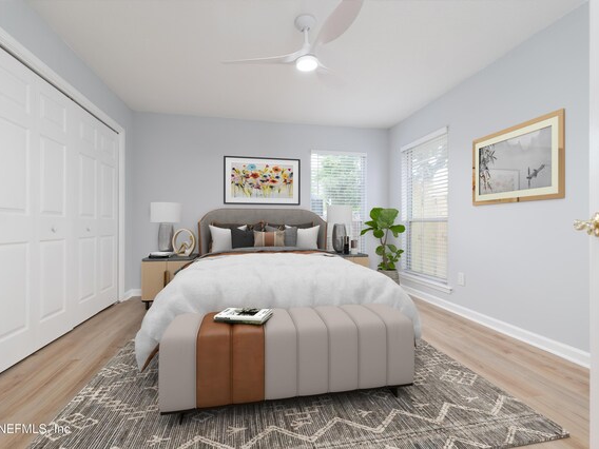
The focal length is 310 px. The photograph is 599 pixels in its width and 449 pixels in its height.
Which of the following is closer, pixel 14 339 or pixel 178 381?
pixel 178 381

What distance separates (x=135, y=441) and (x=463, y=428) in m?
1.57

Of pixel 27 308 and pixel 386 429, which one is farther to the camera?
pixel 27 308

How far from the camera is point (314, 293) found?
2112 millimetres

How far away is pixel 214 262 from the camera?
2633mm

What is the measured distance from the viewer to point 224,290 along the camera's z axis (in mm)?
2015

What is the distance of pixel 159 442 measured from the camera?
1.40 meters

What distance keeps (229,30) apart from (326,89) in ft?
4.65

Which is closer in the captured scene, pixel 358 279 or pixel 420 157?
pixel 358 279

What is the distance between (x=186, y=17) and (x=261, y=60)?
679mm

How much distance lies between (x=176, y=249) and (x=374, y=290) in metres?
3.15

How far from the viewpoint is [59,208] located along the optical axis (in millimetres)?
2670

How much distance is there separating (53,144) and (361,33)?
2.77 m

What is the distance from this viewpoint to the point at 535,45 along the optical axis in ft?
8.69

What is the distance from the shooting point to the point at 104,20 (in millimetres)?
2406

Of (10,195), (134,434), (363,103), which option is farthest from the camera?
(363,103)

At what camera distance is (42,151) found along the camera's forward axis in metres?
2.44

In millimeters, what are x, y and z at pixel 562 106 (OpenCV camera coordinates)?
(2052, -917, 2447)

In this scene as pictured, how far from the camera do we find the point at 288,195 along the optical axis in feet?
15.6

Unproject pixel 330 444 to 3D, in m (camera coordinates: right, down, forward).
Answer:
(0.14, 1.00, 1.41)

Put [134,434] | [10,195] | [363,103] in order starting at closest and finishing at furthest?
[134,434]
[10,195]
[363,103]

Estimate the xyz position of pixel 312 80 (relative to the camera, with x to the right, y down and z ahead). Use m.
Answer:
(0.14, -1.58, 3.38)

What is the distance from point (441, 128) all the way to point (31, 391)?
14.8 ft
